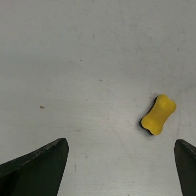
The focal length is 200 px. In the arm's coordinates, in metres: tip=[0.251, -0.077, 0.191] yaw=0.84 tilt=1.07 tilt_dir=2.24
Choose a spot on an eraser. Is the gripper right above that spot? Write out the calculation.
Eraser: pixel (158, 114)
Spot straight below the gripper: (91, 148)
Gap right in the picture ≈ 0.110 m
Gap up in the picture ≈ 0.058 m
Picture right, in the arm's axes = (cos(yaw), sin(yaw)) = (cos(0.84), sin(0.84)) = (0.667, 0.745)
Picture up, in the arm's axes = (-sin(yaw), cos(yaw)) = (-0.745, 0.667)
Move = gap right · picture right + gap up · picture up = 0.110 · (0.667, 0.745) + 0.058 · (-0.745, 0.667) = (0.030, 0.121) m
Target = tip + move = (0.251, -0.077) + (0.030, 0.121) = (0.281, 0.044) m
Distance to move = √(0.030² + 0.121²) = 0.125 m
Lined up (within 0.02 m)? 0.125 ≥ 0.02, so no
